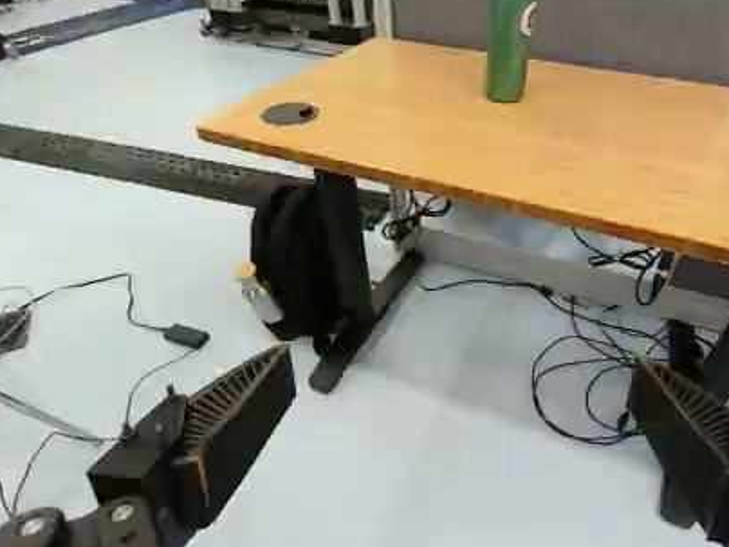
[request] Between the point at (x=504, y=157) and the point at (x=184, y=201), which is further from where the shot was taken?
[reply] The point at (x=184, y=201)
[request] Find the green bottle and give the pixel.
[reply] (x=509, y=40)
[request] Locate the table with one point.
[reply] (x=643, y=157)
